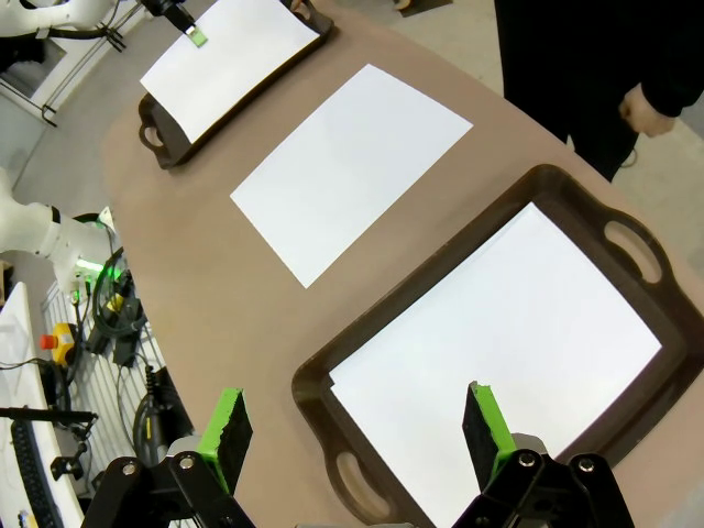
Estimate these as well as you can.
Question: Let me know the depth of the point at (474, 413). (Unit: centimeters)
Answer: 12.1 centimeters

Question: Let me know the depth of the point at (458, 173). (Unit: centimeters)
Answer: 45.8 centimeters

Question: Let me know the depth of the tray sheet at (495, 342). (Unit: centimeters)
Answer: 38.7 centimeters

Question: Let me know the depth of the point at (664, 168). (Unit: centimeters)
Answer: 110.3 centimeters

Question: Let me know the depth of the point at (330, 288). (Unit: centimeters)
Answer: 47.1 centimeters

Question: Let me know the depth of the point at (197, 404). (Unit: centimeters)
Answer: 49.0 centimeters

